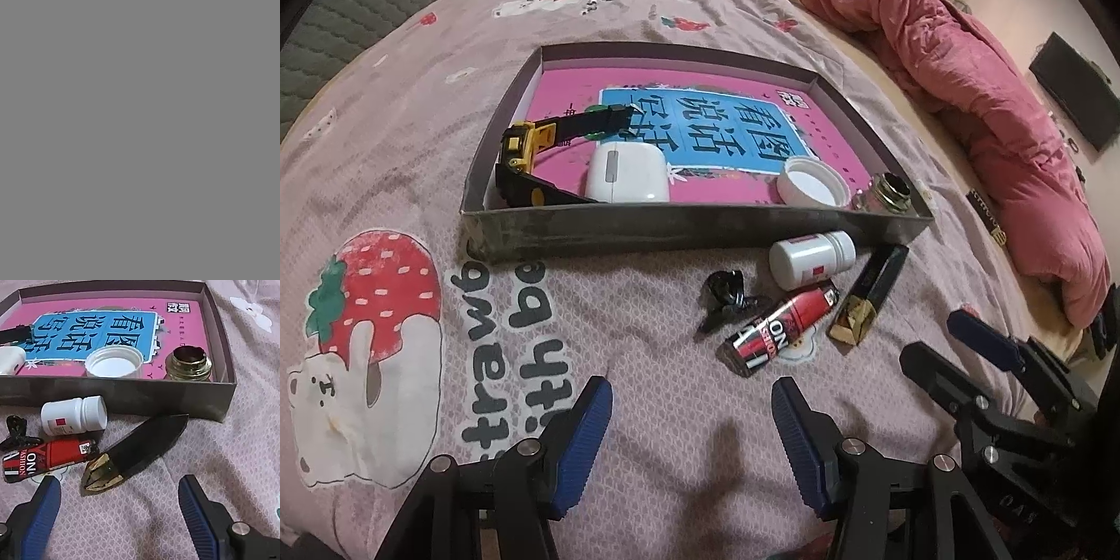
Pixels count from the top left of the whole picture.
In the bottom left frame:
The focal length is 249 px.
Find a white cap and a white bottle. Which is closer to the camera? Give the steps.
White cap: at (112, 361), depth: about 22.1 cm
White bottle: at (72, 415), depth: about 17.7 cm
Depths: 17.7 < 22.1
Answer: white bottle
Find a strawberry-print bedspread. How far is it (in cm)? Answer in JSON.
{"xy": [265, 440], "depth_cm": 17.2}
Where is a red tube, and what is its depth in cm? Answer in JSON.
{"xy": [51, 456], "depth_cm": 18.3}
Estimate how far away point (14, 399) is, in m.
0.21
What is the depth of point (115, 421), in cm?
19.7
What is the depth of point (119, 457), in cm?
16.5
